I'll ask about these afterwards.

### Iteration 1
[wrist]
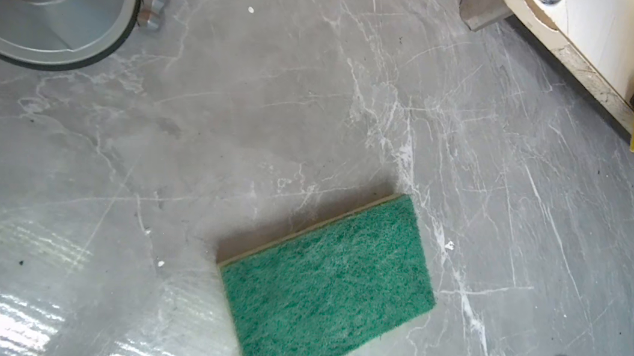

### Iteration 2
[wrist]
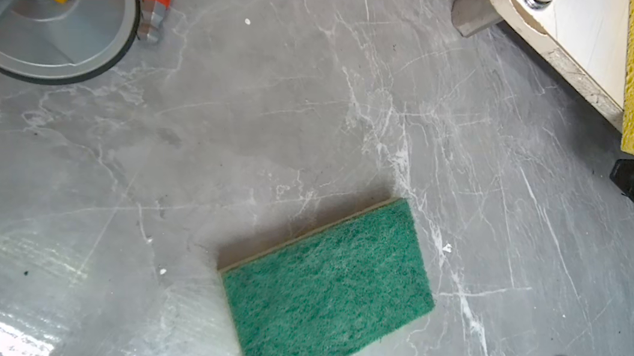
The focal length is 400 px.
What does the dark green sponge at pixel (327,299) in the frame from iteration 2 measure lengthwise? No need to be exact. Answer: 4 inches.
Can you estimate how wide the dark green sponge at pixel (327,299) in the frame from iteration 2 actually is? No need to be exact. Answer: 3 inches.
